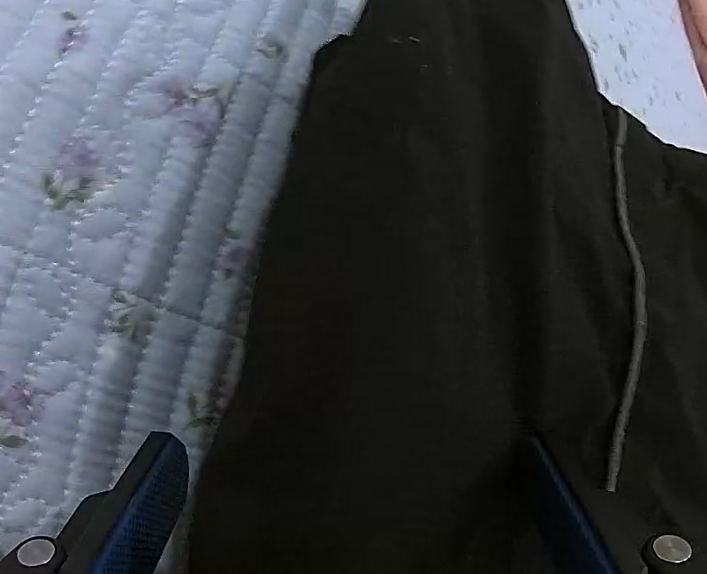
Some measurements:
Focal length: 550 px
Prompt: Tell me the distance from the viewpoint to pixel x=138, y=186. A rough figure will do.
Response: 12 centimetres

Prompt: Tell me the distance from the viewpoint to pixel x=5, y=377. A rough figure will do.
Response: 10 centimetres

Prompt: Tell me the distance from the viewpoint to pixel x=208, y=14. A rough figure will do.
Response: 13 centimetres

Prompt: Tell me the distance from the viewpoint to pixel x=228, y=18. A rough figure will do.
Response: 14 centimetres

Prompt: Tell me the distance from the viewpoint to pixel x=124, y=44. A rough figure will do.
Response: 12 centimetres

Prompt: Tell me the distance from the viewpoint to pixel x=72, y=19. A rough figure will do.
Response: 11 centimetres

